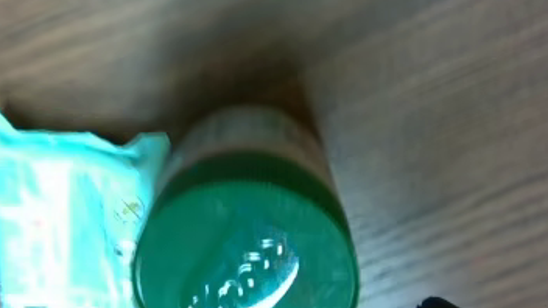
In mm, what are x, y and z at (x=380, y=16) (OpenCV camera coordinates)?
(41, -54, 203)

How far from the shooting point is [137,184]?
196mm

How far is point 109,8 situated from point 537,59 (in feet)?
0.56

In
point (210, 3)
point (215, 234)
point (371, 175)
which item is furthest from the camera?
point (371, 175)

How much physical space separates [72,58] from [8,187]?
6.1 centimetres

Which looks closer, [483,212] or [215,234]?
[215,234]

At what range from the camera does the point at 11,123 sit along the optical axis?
0.21 m

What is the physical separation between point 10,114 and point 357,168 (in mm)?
156

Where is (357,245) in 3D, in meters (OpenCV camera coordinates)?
(0.036, 0.041, 0.237)

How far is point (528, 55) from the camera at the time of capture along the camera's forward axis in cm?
21.0

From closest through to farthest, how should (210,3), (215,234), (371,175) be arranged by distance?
1. (215,234)
2. (210,3)
3. (371,175)

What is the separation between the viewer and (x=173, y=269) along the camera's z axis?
14.2 cm

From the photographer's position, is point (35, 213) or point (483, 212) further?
point (483, 212)

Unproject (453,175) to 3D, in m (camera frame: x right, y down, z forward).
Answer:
(0.074, 0.009, 0.227)

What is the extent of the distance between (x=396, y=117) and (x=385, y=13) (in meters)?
0.04

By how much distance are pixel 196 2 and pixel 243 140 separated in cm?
7.1

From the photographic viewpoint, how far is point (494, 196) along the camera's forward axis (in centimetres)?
23.0

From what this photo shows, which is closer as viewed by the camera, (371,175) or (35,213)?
(35,213)

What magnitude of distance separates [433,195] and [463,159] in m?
0.02

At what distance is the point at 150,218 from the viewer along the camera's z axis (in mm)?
141

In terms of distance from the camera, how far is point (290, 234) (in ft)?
0.46

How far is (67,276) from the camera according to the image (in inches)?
8.51

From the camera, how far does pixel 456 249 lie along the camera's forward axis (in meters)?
0.24
